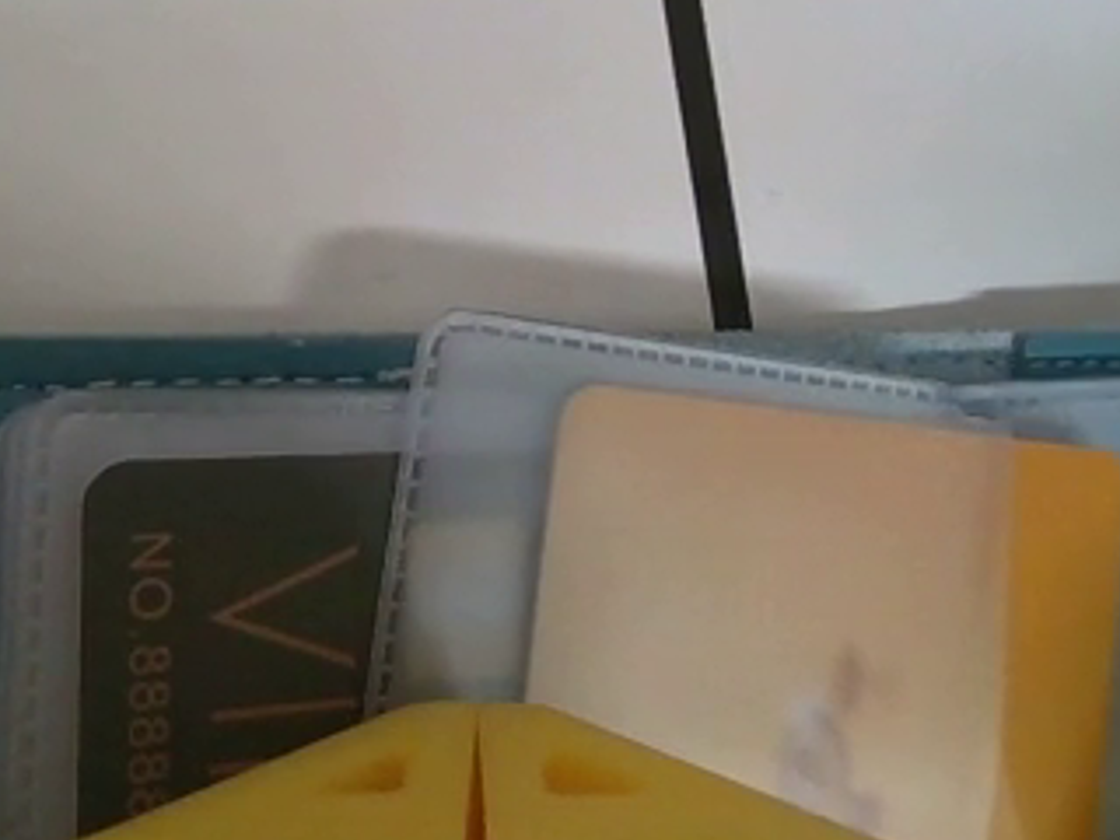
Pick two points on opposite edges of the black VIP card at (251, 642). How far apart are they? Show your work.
True size ~ 1.9 cm
Edges: (82, 642), (369, 642)
Apparent size = 369 - 82 = 287 px
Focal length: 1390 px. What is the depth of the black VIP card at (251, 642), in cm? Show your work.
Depth = focal length * true size / apparent size = 1390 * 1.9 / 287 = 9.2 cm
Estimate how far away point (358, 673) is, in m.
0.092
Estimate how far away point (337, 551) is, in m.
0.092
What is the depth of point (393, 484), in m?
0.093
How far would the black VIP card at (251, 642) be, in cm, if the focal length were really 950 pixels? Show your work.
Depth = focal length * true size / apparent size = 950 * 1.9 / 287 = 6.3 cm
